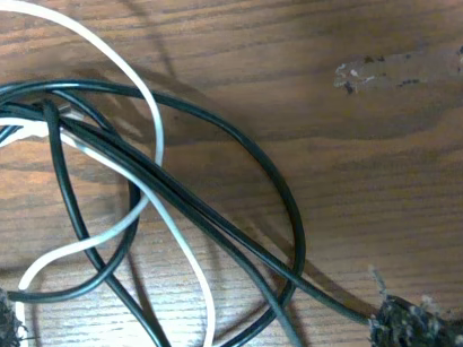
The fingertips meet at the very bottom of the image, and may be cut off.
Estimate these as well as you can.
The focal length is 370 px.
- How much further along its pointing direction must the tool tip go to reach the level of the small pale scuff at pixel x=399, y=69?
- 0.110 m ahead.
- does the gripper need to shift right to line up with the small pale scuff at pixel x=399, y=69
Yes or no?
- yes
